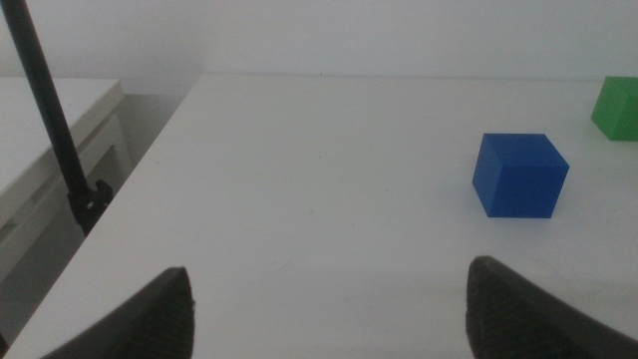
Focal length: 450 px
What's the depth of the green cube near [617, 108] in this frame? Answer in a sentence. From the viewpoint of this photo, the green cube near [617, 108] is 0.459 m away.
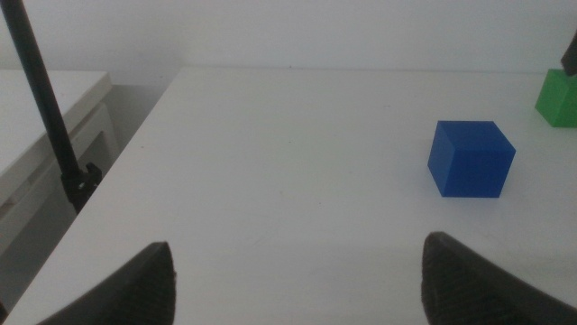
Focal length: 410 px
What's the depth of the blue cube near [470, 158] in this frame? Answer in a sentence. From the viewpoint of this photo, the blue cube near [470, 158] is 0.337 m away.
